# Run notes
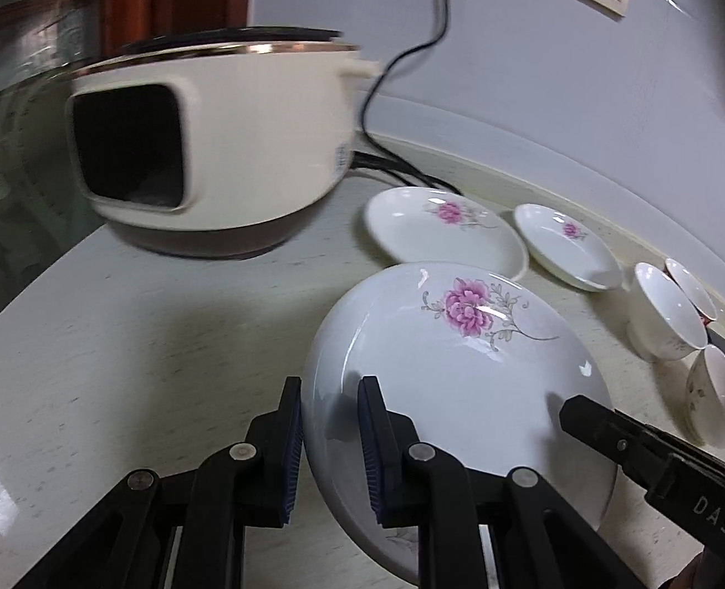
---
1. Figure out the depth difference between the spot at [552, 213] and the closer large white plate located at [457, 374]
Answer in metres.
0.224 meters
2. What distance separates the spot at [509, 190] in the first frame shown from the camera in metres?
0.406 meters
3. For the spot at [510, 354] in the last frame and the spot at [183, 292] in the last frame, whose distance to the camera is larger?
the spot at [183, 292] in the last frame
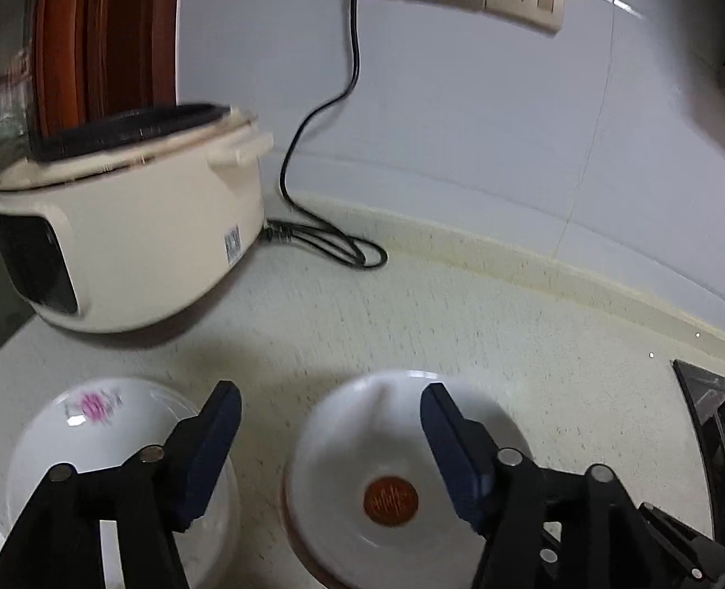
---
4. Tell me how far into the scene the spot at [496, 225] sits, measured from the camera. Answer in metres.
0.386 meters
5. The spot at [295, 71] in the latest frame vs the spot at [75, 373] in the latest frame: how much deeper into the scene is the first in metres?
0.131 meters
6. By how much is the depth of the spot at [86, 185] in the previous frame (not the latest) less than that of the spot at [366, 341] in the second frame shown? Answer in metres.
0.109 meters
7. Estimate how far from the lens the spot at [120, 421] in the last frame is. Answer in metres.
0.170 meters
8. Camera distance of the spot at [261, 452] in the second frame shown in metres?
0.199 meters
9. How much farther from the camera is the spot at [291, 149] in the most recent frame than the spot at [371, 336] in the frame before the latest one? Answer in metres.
0.230 meters
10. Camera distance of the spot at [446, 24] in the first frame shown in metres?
0.298 meters
